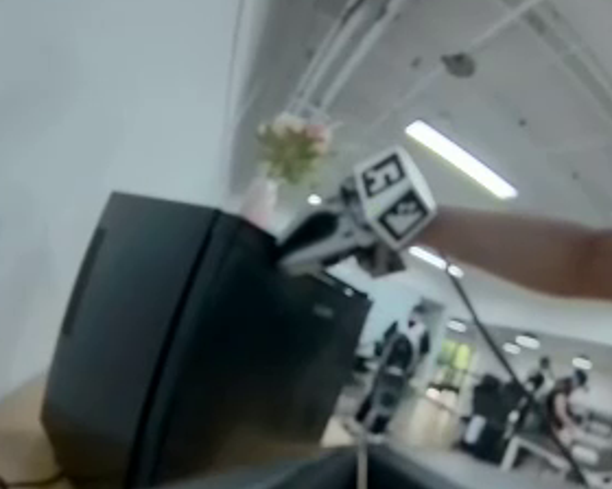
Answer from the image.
Let me know the depth of the fridge at (180, 346).
(A) 53 millimetres
(B) 339 millimetres
(C) 99 millimetres
(D) 183 millimetres
(B)

need distance the fridge at (180, 346) to the spot at pixel (165, 125)
(A) 219 millimetres
(B) 1021 millimetres
(C) 612 millimetres
(D) 366 millimetres
(B)

How far is the spot at pixel (586, 149) to the spot at pixel (230, 51)?
(A) 3310 millimetres
(B) 1747 millimetres
(A)

From the camera, how far is the spot at pixel (586, 149)?
(A) 10302 millimetres
(B) 5143 millimetres
(C) 20636 millimetres
(D) 2567 millimetres
(D)

In terms of depth, which comes first from the camera: the spot at pixel (475, 217) or the spot at pixel (230, 51)?
(A) the spot at pixel (230, 51)
(B) the spot at pixel (475, 217)
(B)

